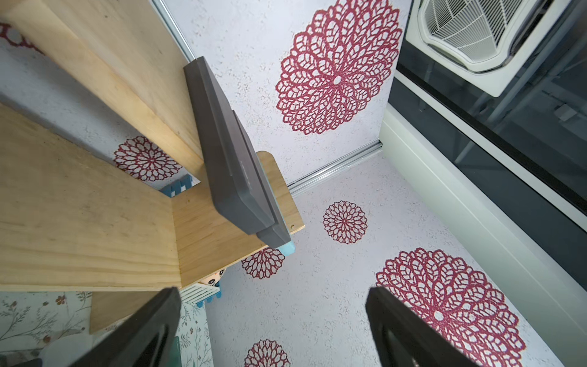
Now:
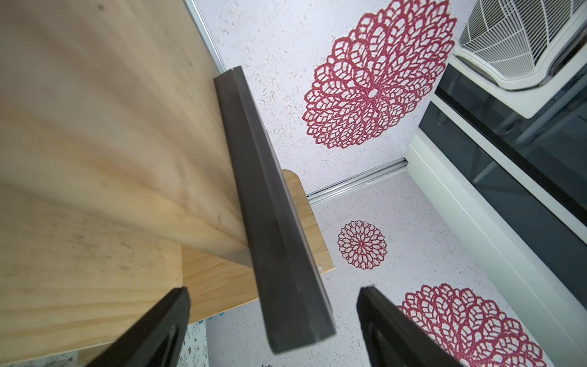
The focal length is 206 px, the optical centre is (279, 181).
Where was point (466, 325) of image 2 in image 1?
[438, 281]
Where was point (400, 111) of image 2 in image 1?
[365, 95]
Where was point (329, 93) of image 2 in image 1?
[297, 82]
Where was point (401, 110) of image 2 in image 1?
[366, 94]
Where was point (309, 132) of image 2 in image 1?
[285, 120]
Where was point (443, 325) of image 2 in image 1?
[419, 284]
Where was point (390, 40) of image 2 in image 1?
[343, 32]
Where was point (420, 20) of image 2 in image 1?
[367, 13]
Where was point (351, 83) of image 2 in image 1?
[316, 72]
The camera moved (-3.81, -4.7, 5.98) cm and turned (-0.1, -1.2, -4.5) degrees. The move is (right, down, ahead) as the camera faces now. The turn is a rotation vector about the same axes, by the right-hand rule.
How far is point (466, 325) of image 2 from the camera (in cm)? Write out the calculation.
Same point in image 1: (438, 281)
Lens distortion: small, but non-square pixels can throw off triangulation
Estimated depth: about 60.8 cm
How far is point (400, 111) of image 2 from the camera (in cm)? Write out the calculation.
Same point in image 1: (365, 95)
Lens distortion: small
Corrected for the turn = (365, 95) rotated by (0.1, 1.2, 4.5) degrees = (377, 101)
Parallax in x = 377 - 400 = -23 px
Pixels from centre = 377 - 279 = 98 px
Depth = (focal length * move right - pixels from centre * move ahead) / parallax = (206 * (-3.81) - 98 * 5.98) / (-23) = (-784.86 - 586.04) / (-23) = -1370.9 / (-23) = 59.6 cm
